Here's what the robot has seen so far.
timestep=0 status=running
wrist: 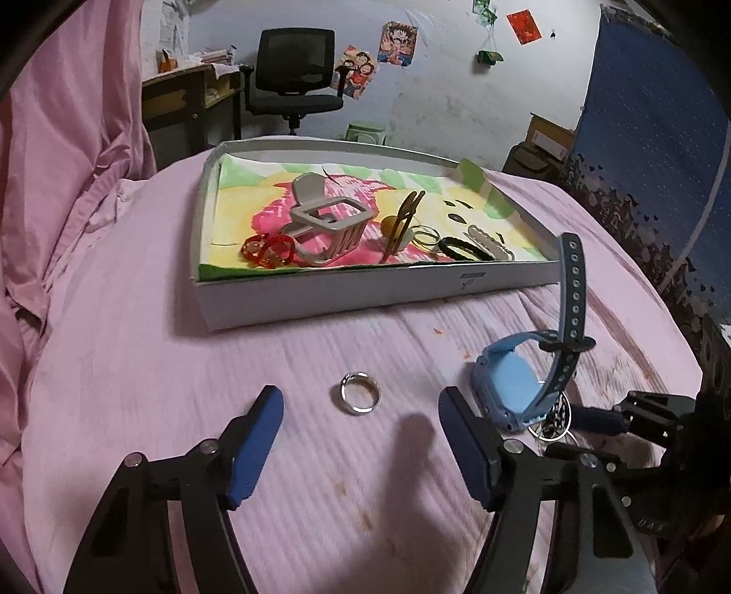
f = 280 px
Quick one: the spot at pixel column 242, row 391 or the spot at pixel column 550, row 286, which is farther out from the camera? the spot at pixel column 550, row 286
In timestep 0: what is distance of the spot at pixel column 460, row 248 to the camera roughly 23.7 centimetres
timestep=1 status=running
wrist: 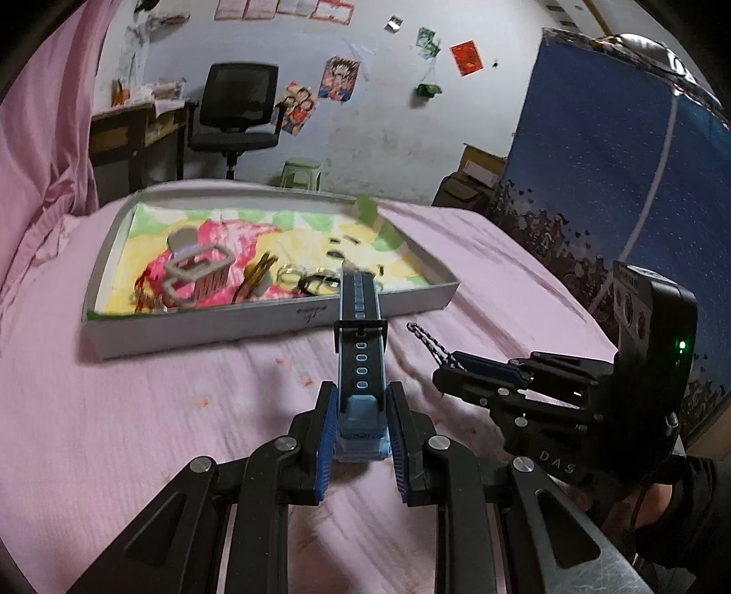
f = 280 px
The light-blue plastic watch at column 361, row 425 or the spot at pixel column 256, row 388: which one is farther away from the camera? the spot at pixel column 256, row 388
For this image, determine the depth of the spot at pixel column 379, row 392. roughly 11.4 centimetres
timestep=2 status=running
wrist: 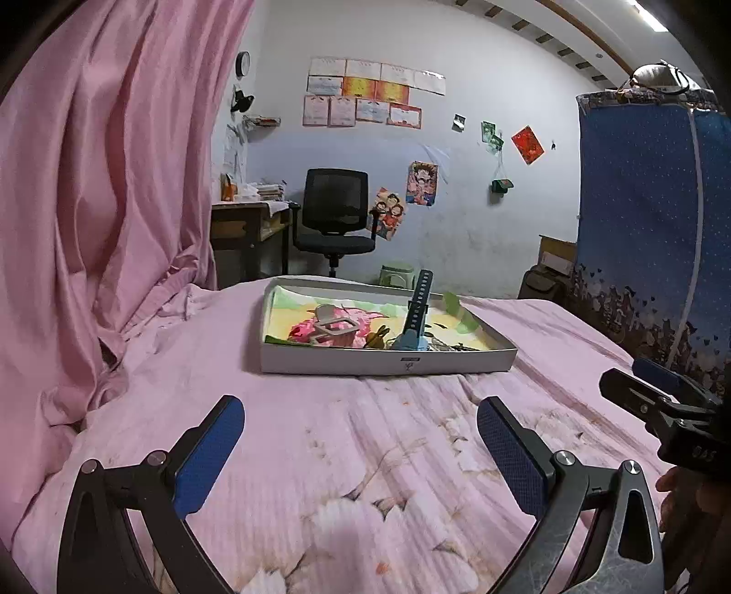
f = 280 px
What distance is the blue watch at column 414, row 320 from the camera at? roughly 32.4 centimetres
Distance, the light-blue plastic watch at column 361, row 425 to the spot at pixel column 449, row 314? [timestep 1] roughly 22.3 centimetres
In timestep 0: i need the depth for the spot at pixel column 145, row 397 roughly 10.1 centimetres
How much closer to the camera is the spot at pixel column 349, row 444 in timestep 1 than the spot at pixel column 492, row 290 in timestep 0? 8.6 centimetres
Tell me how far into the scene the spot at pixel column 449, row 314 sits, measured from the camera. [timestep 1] roughly 30.5 centimetres
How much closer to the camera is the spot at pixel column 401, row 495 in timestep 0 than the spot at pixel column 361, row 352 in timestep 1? 3.0 centimetres
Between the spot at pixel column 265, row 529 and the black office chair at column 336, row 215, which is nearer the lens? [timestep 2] the spot at pixel column 265, row 529
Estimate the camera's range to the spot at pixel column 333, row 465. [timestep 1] roughly 14.1 centimetres
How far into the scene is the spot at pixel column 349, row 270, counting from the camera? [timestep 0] roughly 13.3 centimetres
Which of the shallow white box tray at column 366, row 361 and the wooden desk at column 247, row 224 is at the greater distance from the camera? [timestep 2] the wooden desk
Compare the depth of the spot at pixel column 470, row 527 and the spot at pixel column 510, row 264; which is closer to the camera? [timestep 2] the spot at pixel column 470, row 527
